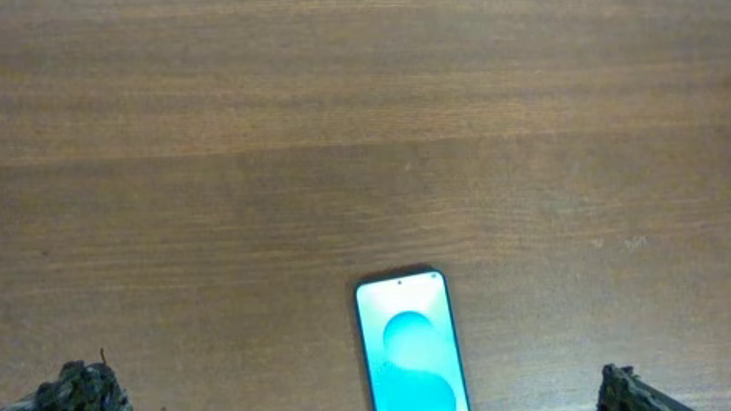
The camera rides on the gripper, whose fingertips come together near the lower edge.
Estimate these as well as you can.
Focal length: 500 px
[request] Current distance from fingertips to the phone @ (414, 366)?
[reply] 315 millimeters
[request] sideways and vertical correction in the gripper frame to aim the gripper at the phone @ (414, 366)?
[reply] right 36 millimeters / down 207 millimeters
